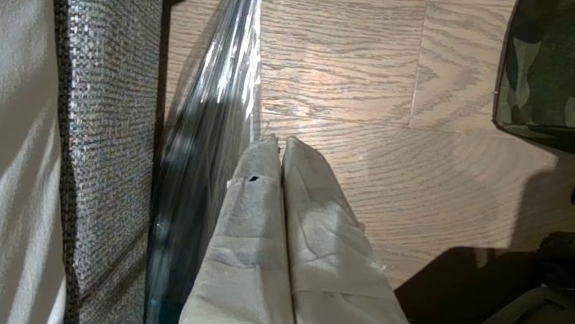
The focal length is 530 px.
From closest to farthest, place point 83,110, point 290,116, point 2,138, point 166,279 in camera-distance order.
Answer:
point 2,138 → point 83,110 → point 166,279 → point 290,116

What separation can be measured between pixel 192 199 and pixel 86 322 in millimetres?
251

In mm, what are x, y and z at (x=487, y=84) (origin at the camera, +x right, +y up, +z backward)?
(209, 82, -584)

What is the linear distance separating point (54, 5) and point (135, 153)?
5.76 inches

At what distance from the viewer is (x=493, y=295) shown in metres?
0.621

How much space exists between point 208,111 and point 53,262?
0.330 m

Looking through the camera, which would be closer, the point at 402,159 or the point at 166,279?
the point at 166,279

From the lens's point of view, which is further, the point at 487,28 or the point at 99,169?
the point at 487,28

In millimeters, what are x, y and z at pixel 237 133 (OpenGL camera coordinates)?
(-53, 30, -548)

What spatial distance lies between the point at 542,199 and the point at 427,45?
0.213 meters

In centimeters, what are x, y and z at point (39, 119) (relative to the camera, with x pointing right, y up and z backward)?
(-10.4, 1.8, -21.0)

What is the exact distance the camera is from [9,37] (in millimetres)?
179

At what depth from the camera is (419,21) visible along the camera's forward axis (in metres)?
0.571

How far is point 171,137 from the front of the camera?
54.4cm

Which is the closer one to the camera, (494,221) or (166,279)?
(166,279)

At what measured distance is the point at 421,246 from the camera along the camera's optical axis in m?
0.604

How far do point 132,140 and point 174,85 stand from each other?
212mm

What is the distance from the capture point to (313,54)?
0.566m

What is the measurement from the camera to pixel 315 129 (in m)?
0.577

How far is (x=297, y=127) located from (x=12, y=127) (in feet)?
1.331

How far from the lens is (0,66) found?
0.172 meters

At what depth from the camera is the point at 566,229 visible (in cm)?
61.3

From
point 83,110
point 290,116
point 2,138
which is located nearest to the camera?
point 2,138
